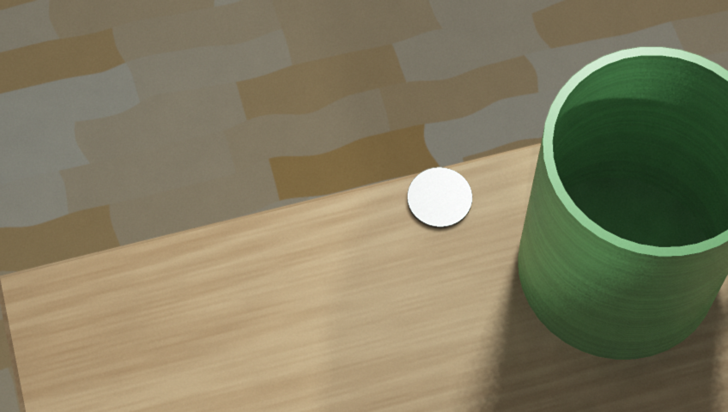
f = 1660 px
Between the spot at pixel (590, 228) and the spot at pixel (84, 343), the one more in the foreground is the spot at pixel (590, 228).
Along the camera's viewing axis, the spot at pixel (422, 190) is 62 centimetres out.
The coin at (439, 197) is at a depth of 62 centimetres.
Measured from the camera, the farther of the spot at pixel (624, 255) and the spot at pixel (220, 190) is the spot at pixel (220, 190).
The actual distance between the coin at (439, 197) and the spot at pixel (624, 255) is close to 12 centimetres.
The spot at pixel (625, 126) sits 58 centimetres from the camera.
